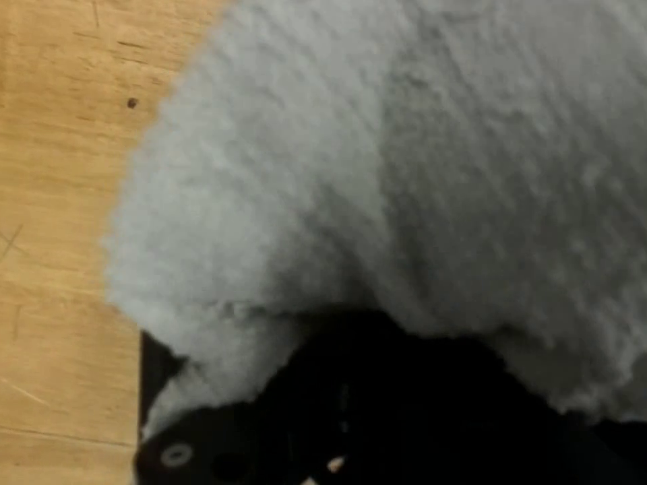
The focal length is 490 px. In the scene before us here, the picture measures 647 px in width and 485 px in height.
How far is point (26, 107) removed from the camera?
0.213m

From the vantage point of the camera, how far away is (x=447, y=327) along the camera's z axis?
125 mm

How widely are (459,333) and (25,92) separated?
0.203 meters

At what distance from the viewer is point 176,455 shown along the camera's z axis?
0.085 metres

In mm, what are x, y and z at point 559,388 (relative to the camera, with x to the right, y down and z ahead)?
(48, 30, 101)

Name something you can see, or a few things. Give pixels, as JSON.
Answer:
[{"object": "basket", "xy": [155, 366]}, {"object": "towel", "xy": [461, 169]}]

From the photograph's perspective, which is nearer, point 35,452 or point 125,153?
point 125,153

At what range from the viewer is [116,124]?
0.217m

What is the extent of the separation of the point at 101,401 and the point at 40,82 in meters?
0.149

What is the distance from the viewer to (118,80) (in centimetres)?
21.4

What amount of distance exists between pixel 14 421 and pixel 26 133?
0.137 m

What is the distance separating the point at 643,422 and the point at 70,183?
0.732ft

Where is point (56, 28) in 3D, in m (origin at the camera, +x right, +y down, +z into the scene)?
(-0.112, -0.090, 0.208)

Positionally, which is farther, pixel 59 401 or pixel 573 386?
pixel 59 401

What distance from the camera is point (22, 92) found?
21.1 centimetres

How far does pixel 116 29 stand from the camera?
0.210 metres

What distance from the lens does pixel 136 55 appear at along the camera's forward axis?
0.213m

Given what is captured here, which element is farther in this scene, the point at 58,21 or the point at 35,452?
the point at 35,452
